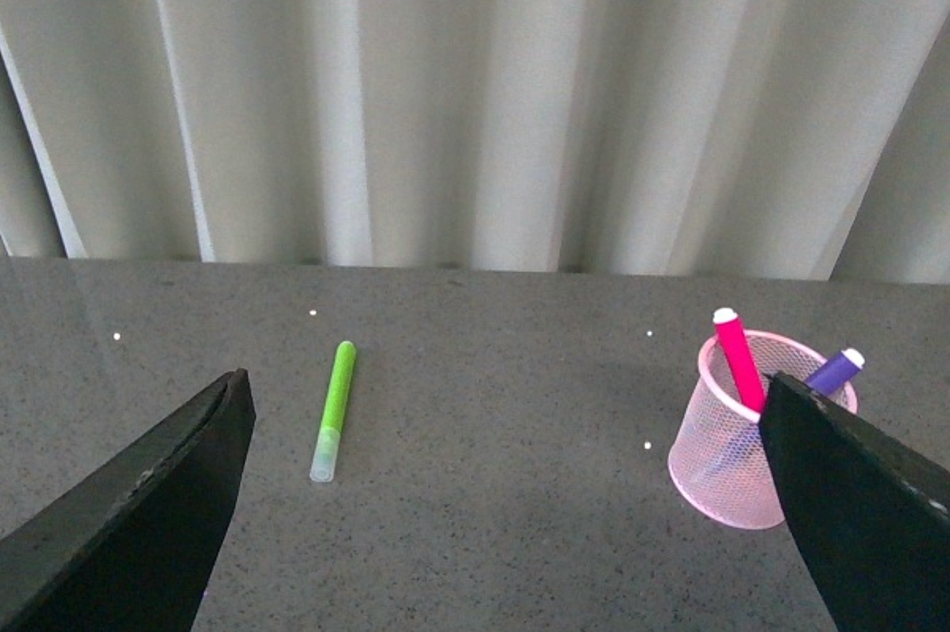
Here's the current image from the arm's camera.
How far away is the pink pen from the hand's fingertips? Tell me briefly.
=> approx 29.7 cm
